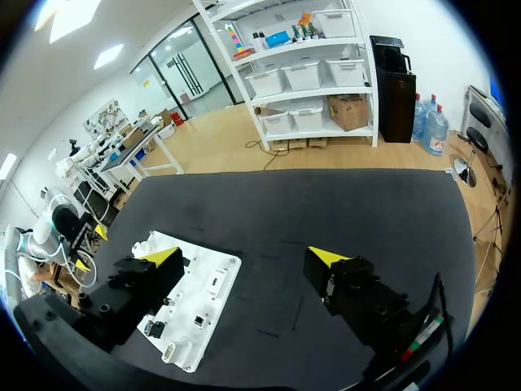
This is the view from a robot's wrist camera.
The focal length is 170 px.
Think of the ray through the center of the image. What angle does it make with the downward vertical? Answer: 44 deg
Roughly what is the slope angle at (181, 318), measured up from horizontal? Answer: 1 deg
